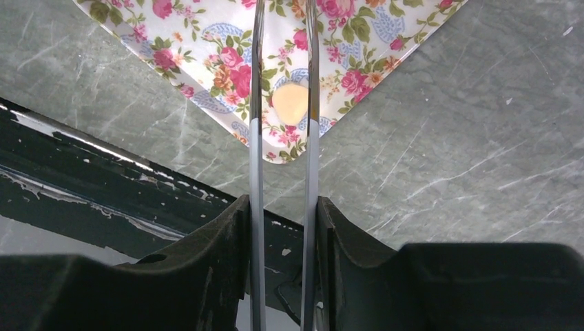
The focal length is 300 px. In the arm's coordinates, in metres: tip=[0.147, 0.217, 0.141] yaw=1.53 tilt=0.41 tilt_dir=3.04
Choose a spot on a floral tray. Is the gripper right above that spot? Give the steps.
Floral tray: pixel (187, 36)
Spot straight below the gripper: (287, 126)
Gap right in the image ≈ -0.076 m
Gap up in the image ≈ 0.069 m
Image right, in the arm's axes = (cos(yaw), sin(yaw)) = (cos(1.53), sin(1.53)) = (0.041, 0.999)
Image up, in the arm's axes = (-sin(yaw), cos(yaw)) = (-0.999, 0.041)
Move = gap right · image right + gap up · image up = -0.076 · (0.041, 0.999) + 0.069 · (-0.999, 0.041) = (-0.072, -0.073) m
Goal = tip + move = (0.147, 0.217) + (-0.072, -0.073) = (0.075, 0.144) m
Distance to move = √((-0.072)² + (-0.073)²) = 0.103 m
Lined up (within 0.02 m)? 0.103 ≥ 0.02, so no
